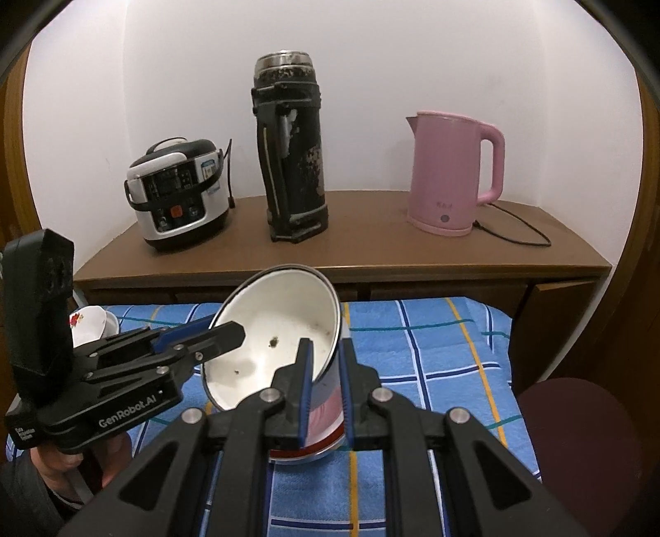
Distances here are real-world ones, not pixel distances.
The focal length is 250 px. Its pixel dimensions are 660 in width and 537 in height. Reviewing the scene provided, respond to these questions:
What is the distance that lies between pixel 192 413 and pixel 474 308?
397 millimetres

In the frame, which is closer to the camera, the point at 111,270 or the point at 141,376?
the point at 141,376

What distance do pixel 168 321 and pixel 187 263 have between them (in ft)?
0.369

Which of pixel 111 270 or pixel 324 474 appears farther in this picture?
pixel 111 270

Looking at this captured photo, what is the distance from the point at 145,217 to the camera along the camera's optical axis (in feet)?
1.296

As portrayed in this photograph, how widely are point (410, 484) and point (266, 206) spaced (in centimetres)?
64.9

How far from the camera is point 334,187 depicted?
2.269 ft

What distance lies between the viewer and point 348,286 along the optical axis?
392mm

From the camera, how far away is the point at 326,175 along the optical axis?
0.672 m

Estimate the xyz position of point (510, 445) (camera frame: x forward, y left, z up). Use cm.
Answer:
(16.5, -19.6, -17.0)

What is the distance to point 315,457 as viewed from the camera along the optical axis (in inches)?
5.99

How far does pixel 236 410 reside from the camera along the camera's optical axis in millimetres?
70

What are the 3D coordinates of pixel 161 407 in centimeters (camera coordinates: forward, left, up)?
(9.0, 7.5, -5.9)

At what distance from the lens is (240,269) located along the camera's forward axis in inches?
14.99

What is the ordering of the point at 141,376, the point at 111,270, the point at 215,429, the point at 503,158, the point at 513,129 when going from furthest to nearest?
the point at 513,129 > the point at 111,270 > the point at 503,158 > the point at 141,376 > the point at 215,429

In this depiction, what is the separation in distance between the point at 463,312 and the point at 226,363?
32.2cm

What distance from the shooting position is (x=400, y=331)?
0.318 metres

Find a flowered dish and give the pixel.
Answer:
[89,324]
